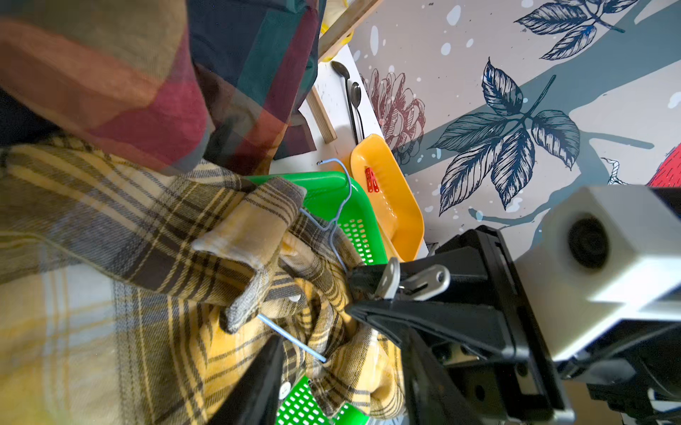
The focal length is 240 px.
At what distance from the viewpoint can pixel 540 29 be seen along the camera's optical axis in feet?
1.55

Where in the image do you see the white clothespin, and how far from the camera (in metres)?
[413,283], 0.137 metres

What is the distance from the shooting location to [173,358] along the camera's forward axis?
152 mm

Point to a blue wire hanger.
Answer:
(340, 206)

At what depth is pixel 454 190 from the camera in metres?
0.67

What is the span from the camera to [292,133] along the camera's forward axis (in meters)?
0.40

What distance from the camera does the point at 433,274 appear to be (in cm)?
13.2

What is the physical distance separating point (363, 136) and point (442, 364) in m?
0.50

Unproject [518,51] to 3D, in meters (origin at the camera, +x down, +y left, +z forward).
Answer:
(-0.309, -0.377, 0.502)

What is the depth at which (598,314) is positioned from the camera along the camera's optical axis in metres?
0.10

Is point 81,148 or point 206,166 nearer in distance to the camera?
point 81,148

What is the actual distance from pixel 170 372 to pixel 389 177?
1.590ft

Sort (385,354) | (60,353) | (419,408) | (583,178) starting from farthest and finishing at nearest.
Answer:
(583,178)
(385,354)
(60,353)
(419,408)

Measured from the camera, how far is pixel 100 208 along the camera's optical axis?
0.13 metres

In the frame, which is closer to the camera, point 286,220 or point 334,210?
point 286,220

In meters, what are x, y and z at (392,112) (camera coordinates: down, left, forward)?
(-0.262, -0.157, 0.702)

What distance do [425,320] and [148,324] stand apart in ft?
0.57

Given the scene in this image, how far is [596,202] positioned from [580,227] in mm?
13

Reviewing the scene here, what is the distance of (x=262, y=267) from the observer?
0.518ft
